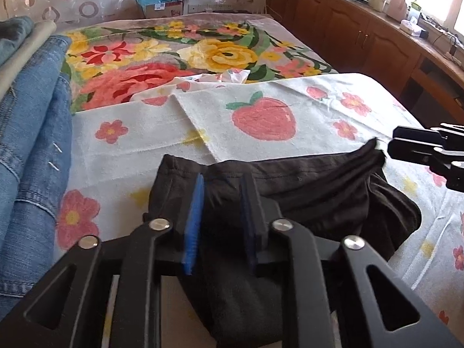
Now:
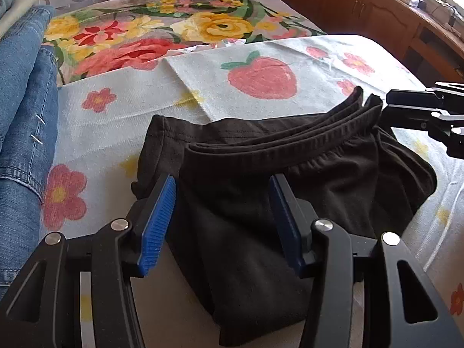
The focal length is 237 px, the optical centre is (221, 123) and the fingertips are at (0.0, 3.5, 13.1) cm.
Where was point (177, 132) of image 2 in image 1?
[185, 171]
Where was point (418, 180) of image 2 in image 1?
[402, 218]
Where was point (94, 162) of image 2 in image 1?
[107, 190]
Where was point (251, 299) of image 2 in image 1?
[246, 316]
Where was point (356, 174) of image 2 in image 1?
[344, 213]
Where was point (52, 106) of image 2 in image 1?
[67, 134]
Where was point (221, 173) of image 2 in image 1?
[223, 211]
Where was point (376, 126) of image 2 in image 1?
[367, 169]
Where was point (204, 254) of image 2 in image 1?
[206, 279]
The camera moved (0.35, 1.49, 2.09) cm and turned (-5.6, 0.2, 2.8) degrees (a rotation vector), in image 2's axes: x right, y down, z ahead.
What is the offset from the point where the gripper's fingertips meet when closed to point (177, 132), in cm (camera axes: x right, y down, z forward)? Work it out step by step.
Match in image 1: (185, 171)
Lens distortion: too large to triangulate
Depth ≈ 17.3 cm
Right of the camera = (x - centre x) · depth / focal length = (177 - 221) · 17.3 / 237 = -3.2 cm
Down from the camera = (y - centre y) · depth / focal length = (132 - 123) · 17.3 / 237 = 0.7 cm
From the fingertips = (right, down, depth) - fingertips = (-3.2, 0.7, 17.3) - (0.0, 3.5, 13.1) = (-3.2, -2.8, 4.2) cm
Would closing now pinch that exact spot? no
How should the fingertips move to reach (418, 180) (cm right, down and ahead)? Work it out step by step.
Match in image 1: (402, 218)
Lens distortion: too large to triangulate
Depth ≈ 14.1 cm
Right of the camera ≈ 16.3 cm
Down from the camera ≈ 4.7 cm
From the fingertips = (right, down, depth) - fingertips = (16.3, 4.7, 14.1) - (0.0, 3.5, 13.1) = (16.3, 1.2, 1.0) cm
Would closing now pinch that exact spot? no
